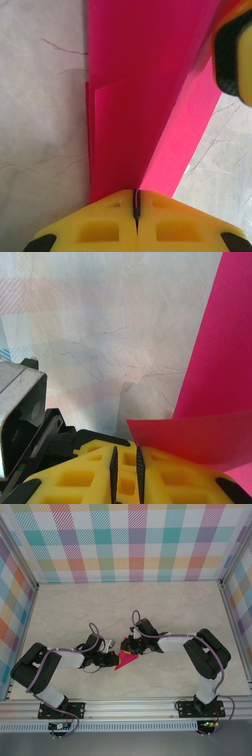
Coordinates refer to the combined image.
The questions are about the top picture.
Prompt: In the wrist view, how should the gripper be shifted to sit in line with the paper at (146,45)?
Response: Right: 0.003 m, then up: 0.053 m

Prompt: Approach-axis distance from fingertips to the paper at (146,45), please.
Response: 0.014 m

